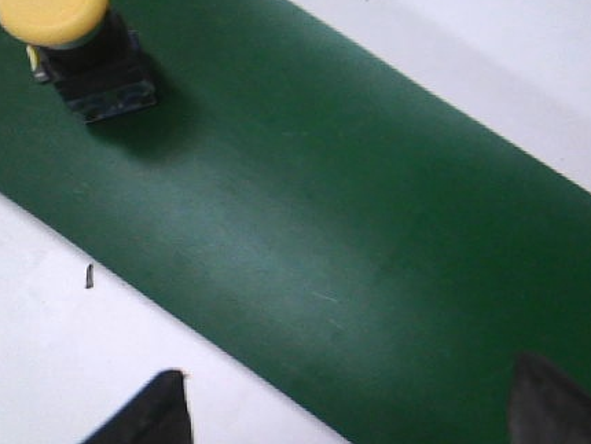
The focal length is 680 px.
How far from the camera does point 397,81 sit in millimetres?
304

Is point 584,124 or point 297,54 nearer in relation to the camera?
point 297,54

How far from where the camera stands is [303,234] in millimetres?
289

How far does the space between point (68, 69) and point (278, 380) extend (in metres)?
0.145

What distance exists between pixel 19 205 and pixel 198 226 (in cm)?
7.5

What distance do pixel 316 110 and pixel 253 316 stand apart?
9.6 centimetres

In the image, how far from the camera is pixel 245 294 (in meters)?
0.283

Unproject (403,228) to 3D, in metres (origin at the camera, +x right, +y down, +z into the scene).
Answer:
(0.046, 0.003, 0.288)

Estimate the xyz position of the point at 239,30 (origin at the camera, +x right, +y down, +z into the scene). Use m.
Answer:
(-0.025, -0.087, 0.314)

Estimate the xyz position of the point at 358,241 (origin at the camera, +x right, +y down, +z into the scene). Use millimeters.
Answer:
(27, 8, 287)

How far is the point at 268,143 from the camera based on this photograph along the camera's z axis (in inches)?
11.82

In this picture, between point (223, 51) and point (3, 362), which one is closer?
point (223, 51)

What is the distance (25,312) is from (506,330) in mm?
236

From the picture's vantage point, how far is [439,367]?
0.273 m

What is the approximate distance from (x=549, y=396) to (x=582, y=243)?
208 mm

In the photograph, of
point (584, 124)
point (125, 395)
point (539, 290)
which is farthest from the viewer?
point (584, 124)

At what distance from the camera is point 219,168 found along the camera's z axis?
29.8 cm

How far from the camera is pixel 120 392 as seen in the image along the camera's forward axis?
0.343 metres

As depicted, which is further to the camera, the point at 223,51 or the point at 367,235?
the point at 223,51

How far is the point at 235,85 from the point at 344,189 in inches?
2.69

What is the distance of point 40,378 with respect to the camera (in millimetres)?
346

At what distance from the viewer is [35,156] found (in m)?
0.301

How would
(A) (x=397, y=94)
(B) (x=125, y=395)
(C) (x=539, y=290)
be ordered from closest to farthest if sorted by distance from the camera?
(C) (x=539, y=290)
(A) (x=397, y=94)
(B) (x=125, y=395)
